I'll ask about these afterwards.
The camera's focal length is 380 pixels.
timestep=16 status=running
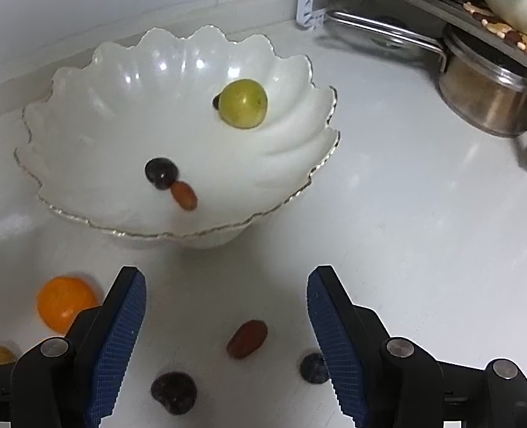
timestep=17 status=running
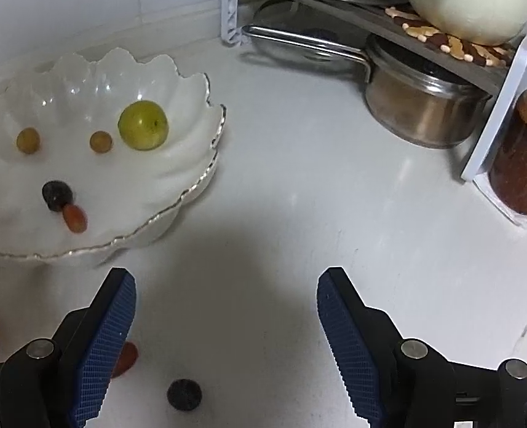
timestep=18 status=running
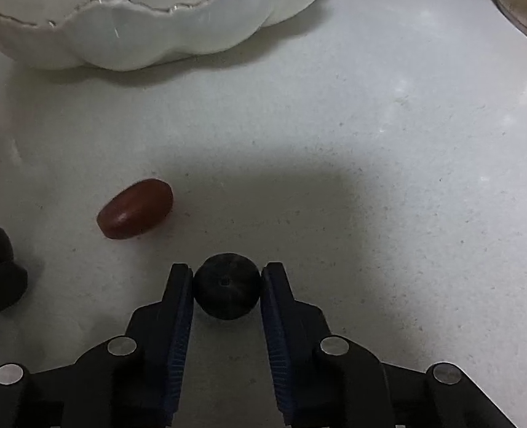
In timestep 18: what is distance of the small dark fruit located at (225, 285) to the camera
~11.7 cm

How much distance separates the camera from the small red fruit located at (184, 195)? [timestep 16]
~30.5 cm

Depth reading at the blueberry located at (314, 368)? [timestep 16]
~23.6 cm

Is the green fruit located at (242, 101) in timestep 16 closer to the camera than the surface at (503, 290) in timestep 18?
No

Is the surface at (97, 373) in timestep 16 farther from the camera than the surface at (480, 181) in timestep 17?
No

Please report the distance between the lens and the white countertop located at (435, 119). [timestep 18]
~19.5 cm

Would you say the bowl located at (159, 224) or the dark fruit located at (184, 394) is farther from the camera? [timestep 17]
The bowl

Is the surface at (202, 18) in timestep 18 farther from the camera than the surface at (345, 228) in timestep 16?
No

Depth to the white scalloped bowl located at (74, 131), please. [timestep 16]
~33.4 cm

